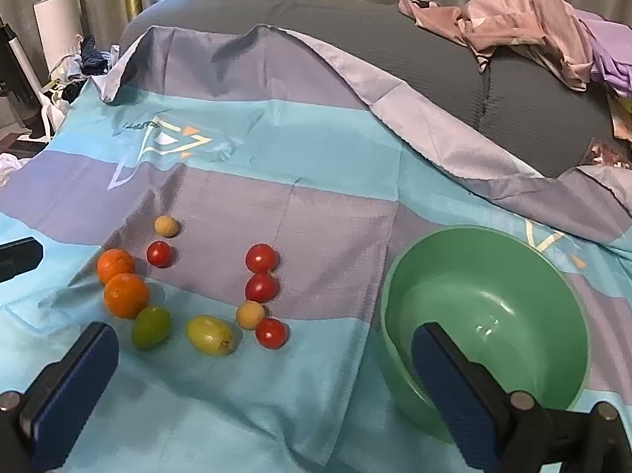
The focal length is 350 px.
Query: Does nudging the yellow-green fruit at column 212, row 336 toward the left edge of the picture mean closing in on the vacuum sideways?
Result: Yes.
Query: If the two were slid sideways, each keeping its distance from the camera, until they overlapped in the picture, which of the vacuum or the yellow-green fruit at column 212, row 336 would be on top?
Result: The yellow-green fruit.
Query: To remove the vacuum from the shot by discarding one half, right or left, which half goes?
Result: Left.
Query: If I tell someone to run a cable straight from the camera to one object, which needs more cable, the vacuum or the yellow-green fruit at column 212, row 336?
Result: The vacuum.
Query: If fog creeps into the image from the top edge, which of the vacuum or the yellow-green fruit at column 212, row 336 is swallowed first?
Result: The vacuum.
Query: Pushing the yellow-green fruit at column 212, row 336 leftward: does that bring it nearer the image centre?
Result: No.
